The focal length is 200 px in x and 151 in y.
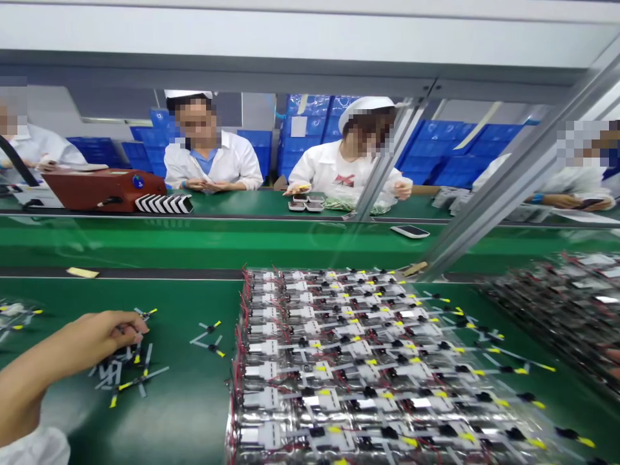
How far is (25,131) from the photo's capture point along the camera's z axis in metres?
0.60

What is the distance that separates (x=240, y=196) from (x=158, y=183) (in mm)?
499

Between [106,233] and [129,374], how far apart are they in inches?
34.28

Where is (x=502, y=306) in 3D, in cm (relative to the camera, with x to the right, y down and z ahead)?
(36.0, 19.2, 48.6)

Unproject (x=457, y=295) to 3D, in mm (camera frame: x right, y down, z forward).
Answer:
(320, 190, 544)

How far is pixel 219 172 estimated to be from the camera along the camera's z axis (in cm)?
99.7

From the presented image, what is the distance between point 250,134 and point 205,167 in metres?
2.52

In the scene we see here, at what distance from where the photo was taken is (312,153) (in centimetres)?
102.7

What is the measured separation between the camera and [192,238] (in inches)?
41.23

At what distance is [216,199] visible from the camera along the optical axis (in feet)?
3.15

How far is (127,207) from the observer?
0.59 meters

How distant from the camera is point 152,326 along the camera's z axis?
0.29 m

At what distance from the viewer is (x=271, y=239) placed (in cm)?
128.1

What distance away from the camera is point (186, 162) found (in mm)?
966

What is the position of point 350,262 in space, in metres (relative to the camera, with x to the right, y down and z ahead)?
(0.174, 0.188, 1.015)

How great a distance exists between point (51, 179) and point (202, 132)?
574 mm

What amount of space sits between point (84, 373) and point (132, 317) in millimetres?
109

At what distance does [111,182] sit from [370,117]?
3.025 feet
